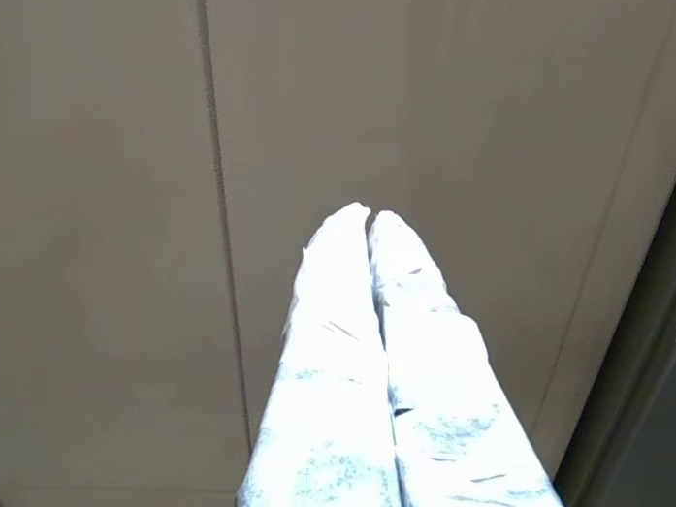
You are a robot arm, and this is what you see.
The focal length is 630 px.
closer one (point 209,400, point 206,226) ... Point 206,226
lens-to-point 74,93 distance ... 0.653 meters
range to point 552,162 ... 0.711 meters
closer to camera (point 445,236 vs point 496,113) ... Point 496,113
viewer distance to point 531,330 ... 0.878 meters
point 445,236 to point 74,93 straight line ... 0.450 meters
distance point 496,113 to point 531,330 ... 0.340 meters
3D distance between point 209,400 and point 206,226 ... 0.356 meters
